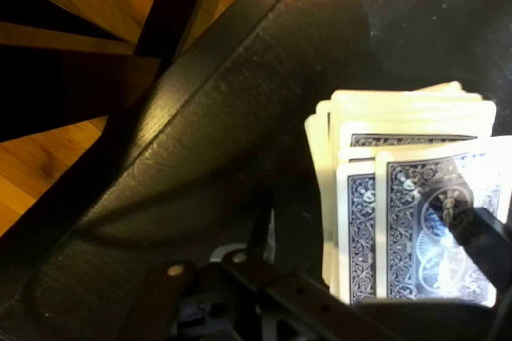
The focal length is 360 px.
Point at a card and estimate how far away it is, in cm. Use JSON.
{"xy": [355, 173], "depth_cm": 14.2}
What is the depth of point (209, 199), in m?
0.16
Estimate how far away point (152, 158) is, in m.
0.15
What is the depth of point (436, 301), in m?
0.10
